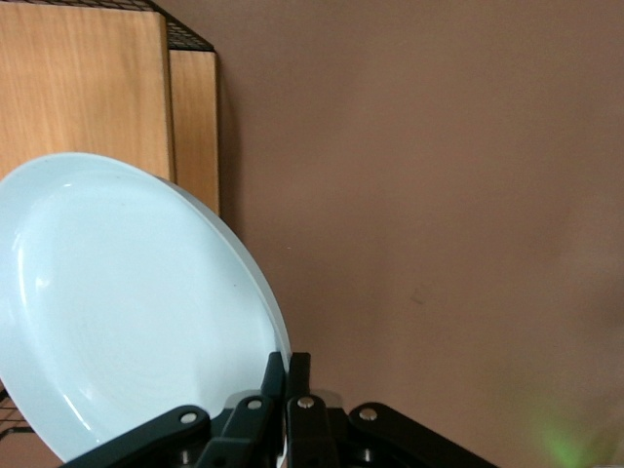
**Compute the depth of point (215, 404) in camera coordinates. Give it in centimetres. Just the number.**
18.0

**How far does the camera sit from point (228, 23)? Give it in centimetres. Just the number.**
37.8

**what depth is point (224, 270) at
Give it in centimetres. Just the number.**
16.2

